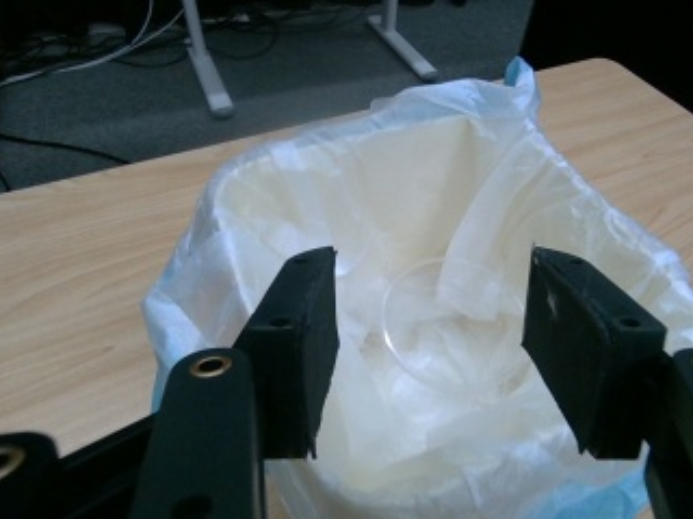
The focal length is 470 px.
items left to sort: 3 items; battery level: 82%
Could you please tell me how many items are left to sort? There are 3 items left to sort.
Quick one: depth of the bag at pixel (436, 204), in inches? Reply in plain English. Relative to the camera, the bag at pixel (436, 204) sits at a depth of 11.0 in.
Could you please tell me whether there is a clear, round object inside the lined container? Yes, a clear, round object is inside the container.
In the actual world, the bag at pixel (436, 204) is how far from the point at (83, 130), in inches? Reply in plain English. Measured point to point, the bag at pixel (436, 204) and the point at (83, 130) are 60.2 in apart.
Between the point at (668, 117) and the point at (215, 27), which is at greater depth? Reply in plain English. Of the pair the point at (668, 117) and the point at (215, 27), the one farther out is the point at (215, 27).
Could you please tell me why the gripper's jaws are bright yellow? The jaws are actually black.
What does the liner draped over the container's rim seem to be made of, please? It seems to be made of thin plastic.
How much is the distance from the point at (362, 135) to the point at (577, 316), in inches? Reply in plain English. Going straight from the point at (362, 135) to the point at (577, 316) covers 6.5 in.
